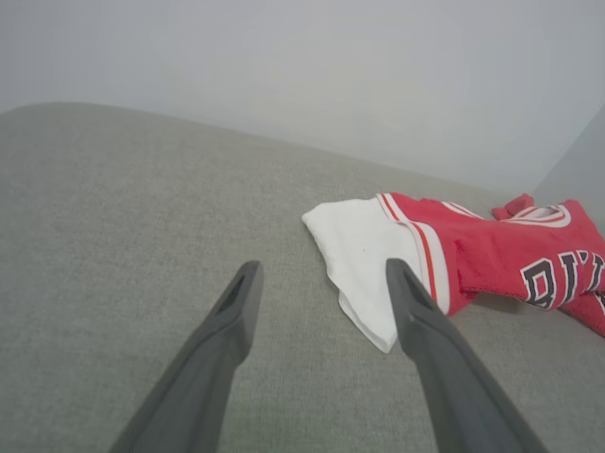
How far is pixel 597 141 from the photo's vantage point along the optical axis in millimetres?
602

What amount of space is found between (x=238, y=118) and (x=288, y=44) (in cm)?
16.2

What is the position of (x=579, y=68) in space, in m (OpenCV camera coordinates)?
(0.504, -0.292, 0.514)

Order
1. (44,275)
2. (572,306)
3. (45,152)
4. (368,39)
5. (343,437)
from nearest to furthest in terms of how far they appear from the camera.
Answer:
(343,437) < (44,275) < (572,306) < (45,152) < (368,39)

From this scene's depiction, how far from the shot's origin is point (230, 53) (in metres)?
0.54

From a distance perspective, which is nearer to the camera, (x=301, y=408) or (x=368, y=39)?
(x=301, y=408)

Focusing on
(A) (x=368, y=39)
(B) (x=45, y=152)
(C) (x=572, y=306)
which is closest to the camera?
(C) (x=572, y=306)

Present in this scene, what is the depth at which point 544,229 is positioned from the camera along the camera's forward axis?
0.25 m

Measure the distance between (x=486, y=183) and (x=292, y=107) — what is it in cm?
46.3

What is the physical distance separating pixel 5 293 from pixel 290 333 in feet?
0.58

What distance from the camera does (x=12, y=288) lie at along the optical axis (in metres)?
0.20

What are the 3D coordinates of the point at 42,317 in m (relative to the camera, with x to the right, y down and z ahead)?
(-0.153, 0.054, 0.186)

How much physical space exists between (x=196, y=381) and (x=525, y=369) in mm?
252

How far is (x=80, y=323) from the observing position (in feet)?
0.61

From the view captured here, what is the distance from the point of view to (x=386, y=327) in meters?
0.21

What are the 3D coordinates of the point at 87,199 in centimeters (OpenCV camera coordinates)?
(-17.5, -2.2, 26.5)

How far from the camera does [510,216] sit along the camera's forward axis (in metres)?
0.36

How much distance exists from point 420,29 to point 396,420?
0.57 meters

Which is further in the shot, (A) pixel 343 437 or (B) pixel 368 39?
(B) pixel 368 39

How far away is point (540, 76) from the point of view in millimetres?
530

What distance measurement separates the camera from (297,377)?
0.18m

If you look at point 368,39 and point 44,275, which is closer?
point 44,275

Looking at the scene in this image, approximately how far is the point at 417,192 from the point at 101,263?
327 mm
